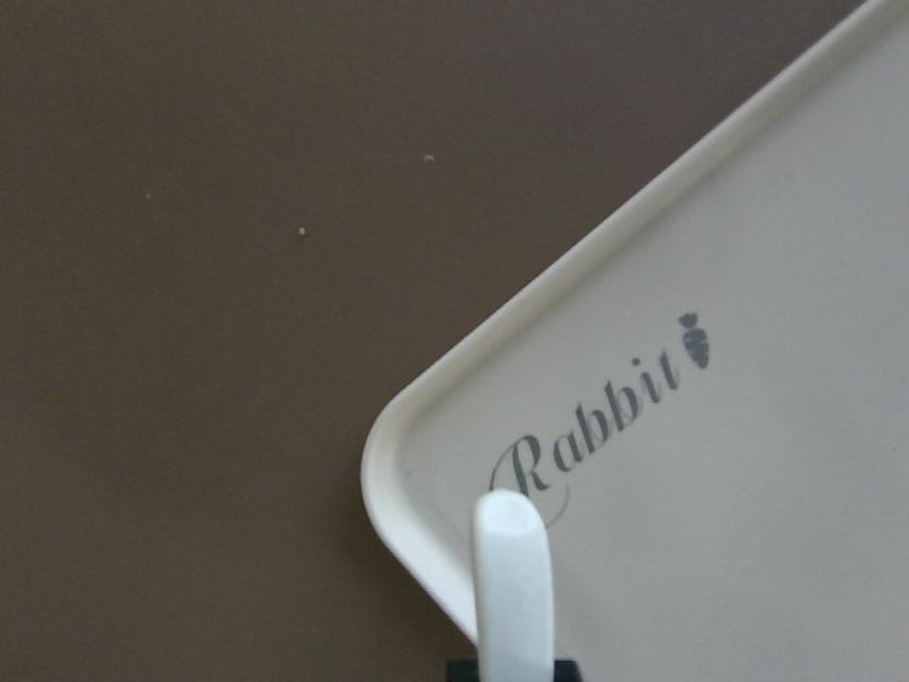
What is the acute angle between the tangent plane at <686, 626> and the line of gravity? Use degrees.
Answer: Approximately 90°
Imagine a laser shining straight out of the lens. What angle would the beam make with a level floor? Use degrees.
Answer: Approximately 80°
